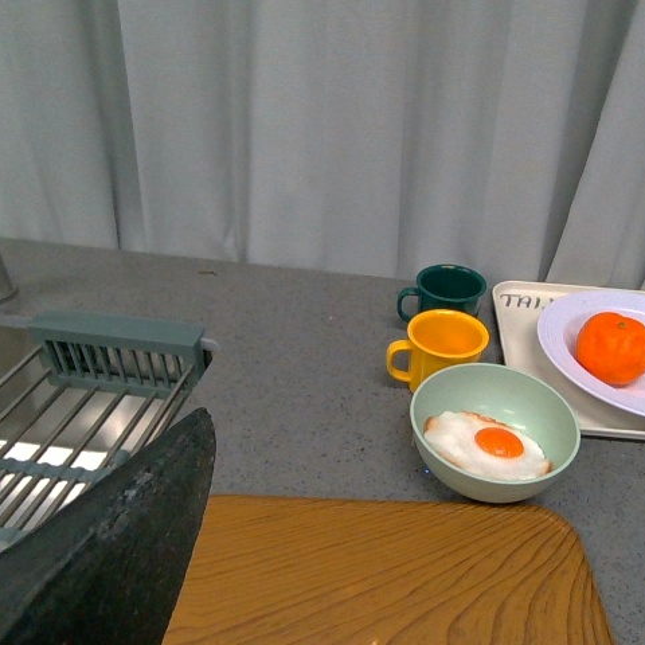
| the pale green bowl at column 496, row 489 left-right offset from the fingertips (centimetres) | right by 7 |
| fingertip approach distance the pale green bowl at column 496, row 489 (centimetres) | 20 |
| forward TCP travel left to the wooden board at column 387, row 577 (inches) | 6 |
